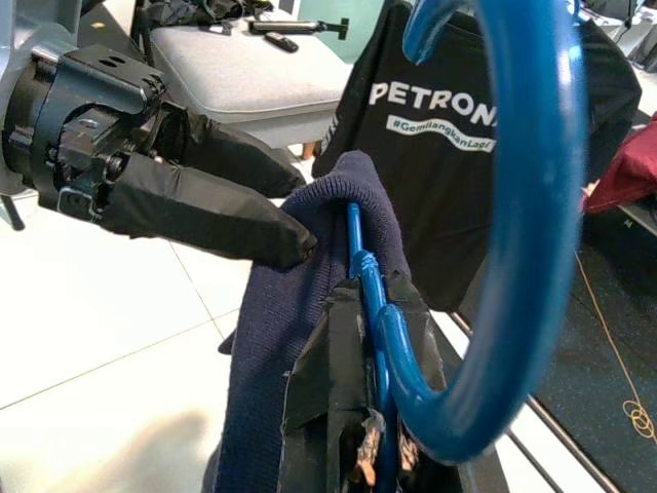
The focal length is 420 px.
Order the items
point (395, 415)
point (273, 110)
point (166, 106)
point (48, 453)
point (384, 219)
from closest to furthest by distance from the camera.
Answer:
point (395, 415)
point (384, 219)
point (166, 106)
point (48, 453)
point (273, 110)

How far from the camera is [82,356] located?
2.835ft

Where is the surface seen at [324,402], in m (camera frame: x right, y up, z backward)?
(-0.001, -0.024, -0.063)

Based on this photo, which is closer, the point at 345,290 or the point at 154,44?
the point at 345,290

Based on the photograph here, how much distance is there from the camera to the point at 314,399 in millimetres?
64

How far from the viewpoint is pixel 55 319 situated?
0.893 meters

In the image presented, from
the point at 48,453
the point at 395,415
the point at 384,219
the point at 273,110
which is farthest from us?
the point at 273,110

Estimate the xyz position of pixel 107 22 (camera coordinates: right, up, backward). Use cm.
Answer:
(-54.3, 53.9, -101.2)

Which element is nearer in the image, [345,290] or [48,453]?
[345,290]

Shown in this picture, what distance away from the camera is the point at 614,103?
53.2 cm

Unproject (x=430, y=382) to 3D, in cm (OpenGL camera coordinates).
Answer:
(1.6, -2.2, -6.4)

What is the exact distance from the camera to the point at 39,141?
0.141 metres

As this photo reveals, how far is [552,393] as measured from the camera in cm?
105.6

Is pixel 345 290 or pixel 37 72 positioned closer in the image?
pixel 345 290

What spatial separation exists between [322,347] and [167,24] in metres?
1.245

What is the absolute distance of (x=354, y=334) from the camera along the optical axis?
74 millimetres

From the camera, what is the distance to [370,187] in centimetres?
13.1

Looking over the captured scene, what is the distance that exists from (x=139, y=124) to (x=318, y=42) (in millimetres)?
1276

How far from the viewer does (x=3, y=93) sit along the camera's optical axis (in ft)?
0.452

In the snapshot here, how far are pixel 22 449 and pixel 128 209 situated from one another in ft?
2.857

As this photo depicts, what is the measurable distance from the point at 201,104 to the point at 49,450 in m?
0.770

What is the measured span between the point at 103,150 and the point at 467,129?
1.866ft

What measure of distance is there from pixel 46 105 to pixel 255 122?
3.280ft
